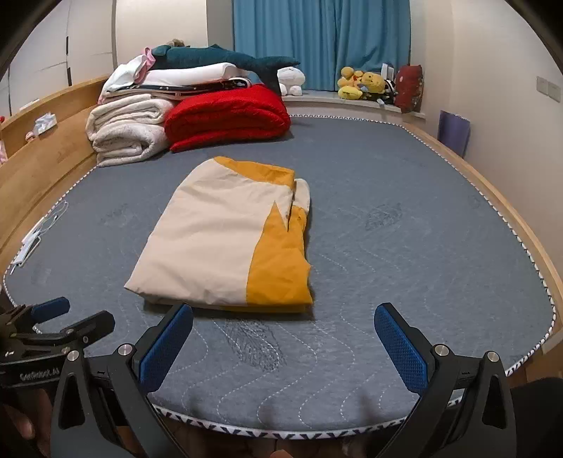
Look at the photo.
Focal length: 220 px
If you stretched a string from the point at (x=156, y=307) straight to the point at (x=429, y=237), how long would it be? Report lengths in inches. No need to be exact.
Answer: It's about 23 inches.
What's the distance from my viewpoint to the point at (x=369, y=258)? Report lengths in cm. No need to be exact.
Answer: Close to 39 centimetres.
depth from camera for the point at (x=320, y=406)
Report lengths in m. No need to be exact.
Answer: The point at (x=320, y=406) sits about 0.21 metres away.
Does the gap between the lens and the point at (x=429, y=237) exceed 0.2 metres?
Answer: Yep
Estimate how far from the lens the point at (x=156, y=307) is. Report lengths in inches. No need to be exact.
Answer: Its depth is about 13 inches.
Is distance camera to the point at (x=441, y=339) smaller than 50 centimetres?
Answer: Yep
